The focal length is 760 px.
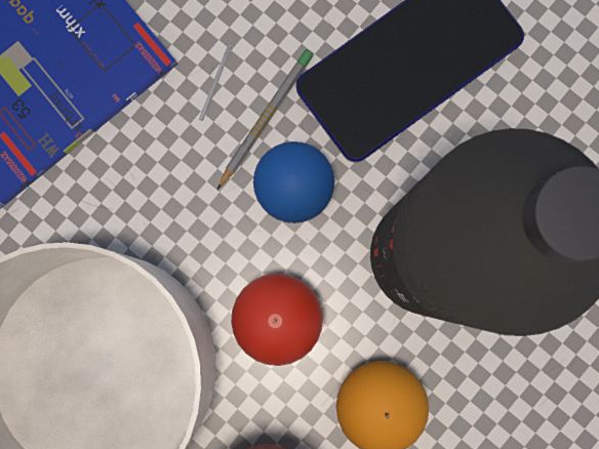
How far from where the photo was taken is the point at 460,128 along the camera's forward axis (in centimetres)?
56.0

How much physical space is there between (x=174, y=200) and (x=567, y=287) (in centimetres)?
33.8

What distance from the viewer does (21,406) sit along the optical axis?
54.5cm

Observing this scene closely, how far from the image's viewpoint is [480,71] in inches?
21.87

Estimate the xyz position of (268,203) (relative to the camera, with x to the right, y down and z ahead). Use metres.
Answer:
(-0.021, -0.014, 0.513)

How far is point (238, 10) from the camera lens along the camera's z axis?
570 mm

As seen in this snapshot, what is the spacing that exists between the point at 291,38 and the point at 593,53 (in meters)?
0.222

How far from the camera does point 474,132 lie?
560 mm

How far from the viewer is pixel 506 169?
28.7 centimetres

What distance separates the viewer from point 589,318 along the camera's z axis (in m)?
0.547

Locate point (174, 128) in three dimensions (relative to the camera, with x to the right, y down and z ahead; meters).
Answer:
(-0.092, -0.071, 0.564)

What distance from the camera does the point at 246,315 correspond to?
499 mm

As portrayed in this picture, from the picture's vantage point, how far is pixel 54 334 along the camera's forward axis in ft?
1.799

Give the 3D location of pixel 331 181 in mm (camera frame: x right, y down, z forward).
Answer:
(22, -29, 519)
